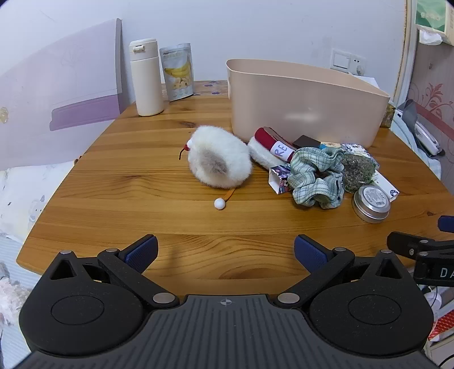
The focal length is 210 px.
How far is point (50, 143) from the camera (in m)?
0.692
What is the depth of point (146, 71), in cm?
38.2
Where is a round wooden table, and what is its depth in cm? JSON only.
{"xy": [142, 198], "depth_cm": 24.6}
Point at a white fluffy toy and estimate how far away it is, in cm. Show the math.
Pixel: (218, 157)
Opposite edges: (188, 141), (249, 177)
Span in the image = sqrt((249 - 188)^2 + (177 - 141)^2) = 71 px
Real span: about 8.6 cm
Distance from the camera = focal length * real span / span in the image = 210 * 8.6 / 71 = 25.4 cm
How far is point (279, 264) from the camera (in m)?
0.182
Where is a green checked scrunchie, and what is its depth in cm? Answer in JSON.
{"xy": [316, 176], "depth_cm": 22.4}
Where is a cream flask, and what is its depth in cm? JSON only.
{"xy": [146, 78], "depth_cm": 39.2}
